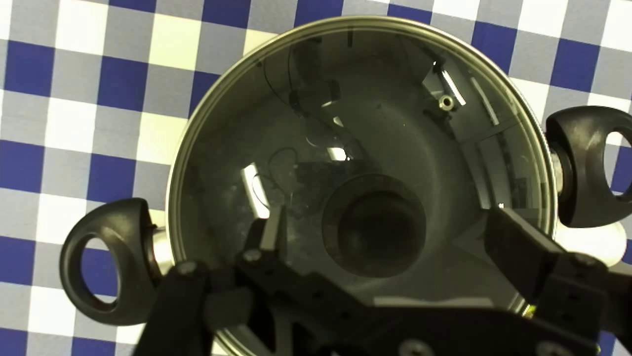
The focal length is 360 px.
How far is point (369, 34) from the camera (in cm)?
22.9
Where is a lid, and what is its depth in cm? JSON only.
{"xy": [363, 126], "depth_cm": 31.4}
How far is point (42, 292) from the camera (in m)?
0.341
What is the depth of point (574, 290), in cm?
9.4
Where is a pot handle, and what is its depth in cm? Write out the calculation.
Position in the image: (580, 125)
Opposite edges: (588, 106), (588, 227)
Size in the image = 227 - 106 = 121 px
Actual size ≈ 8.1 cm
Distance from the camera = focal length × actual size / size in the image = 360 × 8.1 / 121 = 24.1 cm
